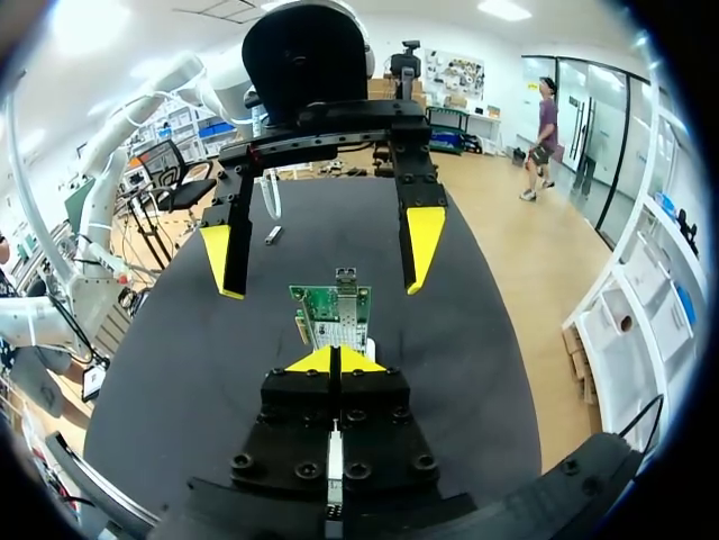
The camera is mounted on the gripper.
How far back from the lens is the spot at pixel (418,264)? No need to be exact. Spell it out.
Ten centimetres.
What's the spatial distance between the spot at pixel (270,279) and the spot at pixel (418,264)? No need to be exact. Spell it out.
Thirty-four centimetres.
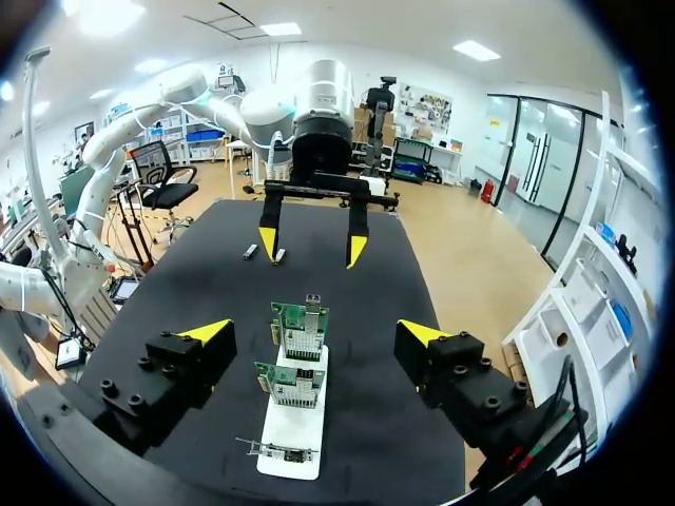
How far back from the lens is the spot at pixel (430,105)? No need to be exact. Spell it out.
Two hundred ninety-eight centimetres.
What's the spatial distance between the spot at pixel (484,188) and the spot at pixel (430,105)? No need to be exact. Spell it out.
One hundred seventy-eight centimetres.
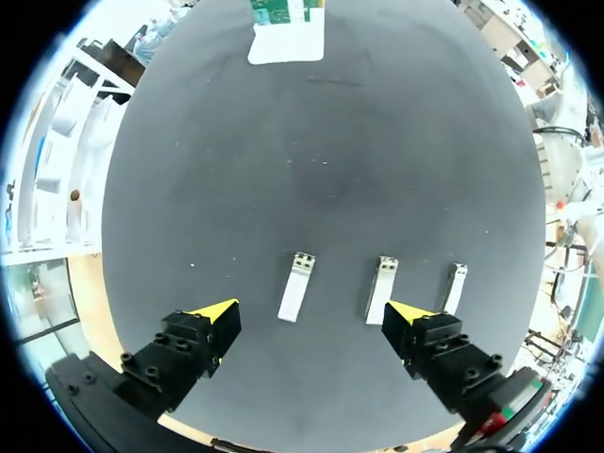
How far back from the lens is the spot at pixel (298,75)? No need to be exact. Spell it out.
Fifteen centimetres.
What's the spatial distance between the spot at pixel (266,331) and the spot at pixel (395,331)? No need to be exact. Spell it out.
Twelve centimetres.
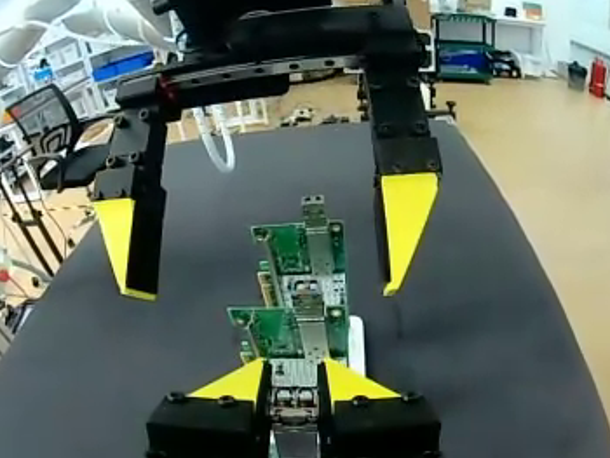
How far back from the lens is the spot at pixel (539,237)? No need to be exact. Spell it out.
One hundred forty-three centimetres.
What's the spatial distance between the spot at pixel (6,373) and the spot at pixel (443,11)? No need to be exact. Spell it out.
Four hundred forty centimetres.
